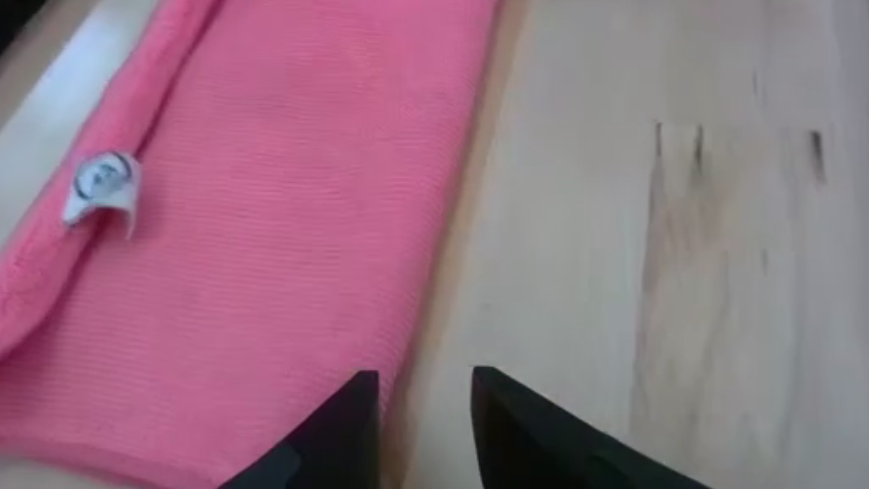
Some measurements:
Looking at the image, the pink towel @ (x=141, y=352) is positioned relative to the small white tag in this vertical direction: down.
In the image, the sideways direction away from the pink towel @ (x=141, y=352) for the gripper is right.
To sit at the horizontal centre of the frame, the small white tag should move right.
